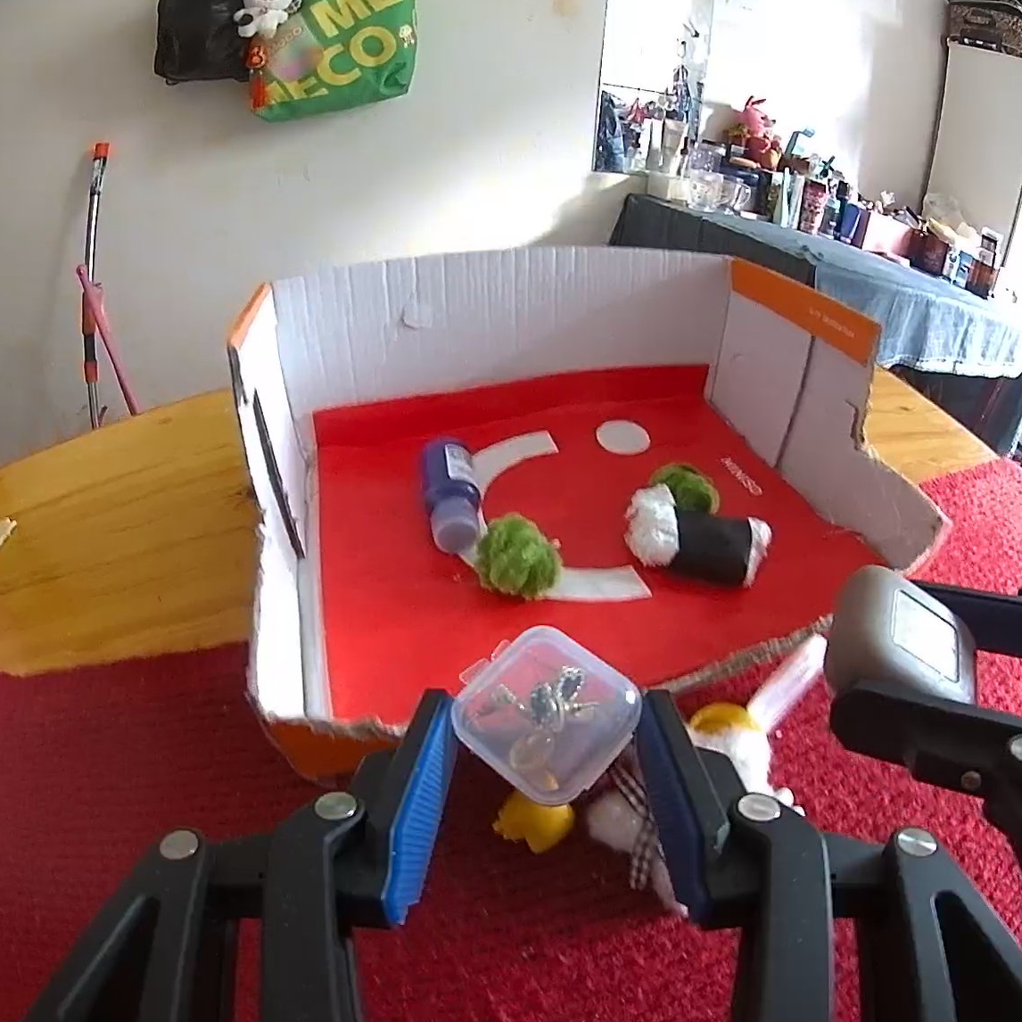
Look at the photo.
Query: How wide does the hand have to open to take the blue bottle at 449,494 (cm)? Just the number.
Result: 2.6
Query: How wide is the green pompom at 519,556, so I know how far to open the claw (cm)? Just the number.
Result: 3.6
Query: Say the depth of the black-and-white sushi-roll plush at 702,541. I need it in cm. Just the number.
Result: 23.0
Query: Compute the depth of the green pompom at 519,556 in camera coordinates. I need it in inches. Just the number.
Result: 8.3
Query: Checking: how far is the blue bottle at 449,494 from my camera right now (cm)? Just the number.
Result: 24.2
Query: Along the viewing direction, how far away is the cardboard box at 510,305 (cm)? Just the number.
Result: 28.1
